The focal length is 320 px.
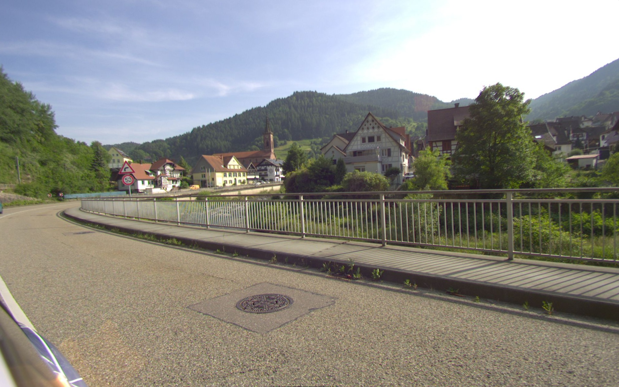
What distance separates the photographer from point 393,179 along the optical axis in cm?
5316

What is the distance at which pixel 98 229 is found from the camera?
14.2 metres

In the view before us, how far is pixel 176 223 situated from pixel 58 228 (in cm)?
631

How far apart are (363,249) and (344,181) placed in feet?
58.2

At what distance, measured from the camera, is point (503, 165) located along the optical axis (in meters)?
36.4

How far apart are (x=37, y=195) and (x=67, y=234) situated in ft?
198

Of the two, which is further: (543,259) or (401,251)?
(401,251)

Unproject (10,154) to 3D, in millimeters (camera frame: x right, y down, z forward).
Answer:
(-68478, -8481, 74894)

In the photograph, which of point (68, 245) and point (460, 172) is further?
point (460, 172)

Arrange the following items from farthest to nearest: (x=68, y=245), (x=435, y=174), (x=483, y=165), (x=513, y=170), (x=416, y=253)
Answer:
(x=435, y=174) → (x=483, y=165) → (x=513, y=170) → (x=416, y=253) → (x=68, y=245)

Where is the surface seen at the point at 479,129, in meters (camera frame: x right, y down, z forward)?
(17.32, -6.11, 31.90)

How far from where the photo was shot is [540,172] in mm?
33418

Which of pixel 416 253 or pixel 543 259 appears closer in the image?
pixel 543 259

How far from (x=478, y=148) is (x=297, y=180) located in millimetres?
29964

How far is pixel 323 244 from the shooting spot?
3220 centimetres

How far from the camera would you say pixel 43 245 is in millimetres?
9582

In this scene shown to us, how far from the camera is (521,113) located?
32591 millimetres

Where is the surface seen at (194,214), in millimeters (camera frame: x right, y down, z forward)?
(-4279, 843, 12476)

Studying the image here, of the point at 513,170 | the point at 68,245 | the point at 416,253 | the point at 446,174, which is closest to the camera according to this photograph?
the point at 68,245

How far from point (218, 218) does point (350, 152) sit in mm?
50246

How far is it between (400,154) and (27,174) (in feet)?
285

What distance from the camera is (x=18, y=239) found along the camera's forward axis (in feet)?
37.0

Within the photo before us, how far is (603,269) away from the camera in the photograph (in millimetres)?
19703
